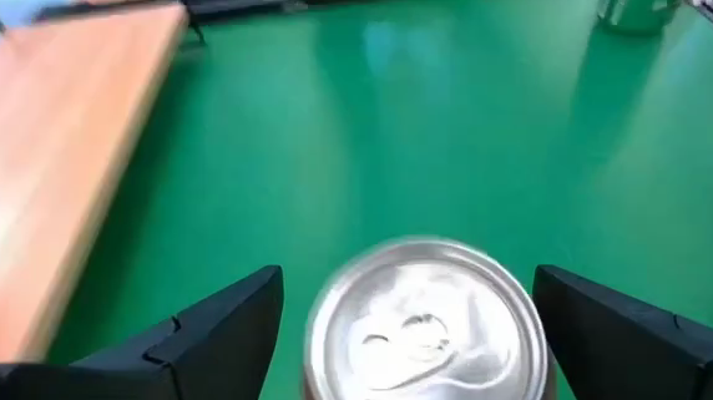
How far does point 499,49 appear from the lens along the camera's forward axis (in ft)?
1.353

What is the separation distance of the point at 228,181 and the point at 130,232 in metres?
0.078

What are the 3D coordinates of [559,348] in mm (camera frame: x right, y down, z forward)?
(48, 35, 92)

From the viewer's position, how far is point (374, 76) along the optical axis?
39.9 centimetres

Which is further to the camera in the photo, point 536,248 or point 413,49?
point 413,49

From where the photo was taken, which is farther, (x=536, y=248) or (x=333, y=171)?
(x=333, y=171)

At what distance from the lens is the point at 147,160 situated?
350mm

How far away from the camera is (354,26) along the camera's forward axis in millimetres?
473

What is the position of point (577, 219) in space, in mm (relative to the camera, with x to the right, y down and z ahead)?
(147, 13, 262)

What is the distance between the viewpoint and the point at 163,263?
27.4 cm

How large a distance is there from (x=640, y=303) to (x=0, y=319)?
26.3cm

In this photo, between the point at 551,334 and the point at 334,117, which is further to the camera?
the point at 334,117

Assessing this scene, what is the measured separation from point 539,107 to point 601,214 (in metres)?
0.121

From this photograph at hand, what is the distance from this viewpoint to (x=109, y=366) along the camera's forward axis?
56 mm

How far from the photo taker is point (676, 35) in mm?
395

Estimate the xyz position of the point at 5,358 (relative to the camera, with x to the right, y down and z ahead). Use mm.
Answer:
(-161, 73, 186)

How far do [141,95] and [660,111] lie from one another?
0.419 meters

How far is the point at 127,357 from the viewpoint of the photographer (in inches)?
2.37

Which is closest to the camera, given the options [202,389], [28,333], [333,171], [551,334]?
[202,389]

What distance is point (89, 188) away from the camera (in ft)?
0.828

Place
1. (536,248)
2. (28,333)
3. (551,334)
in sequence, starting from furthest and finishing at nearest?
(536,248) > (28,333) > (551,334)

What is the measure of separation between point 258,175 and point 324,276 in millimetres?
112

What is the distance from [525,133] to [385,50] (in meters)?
0.182
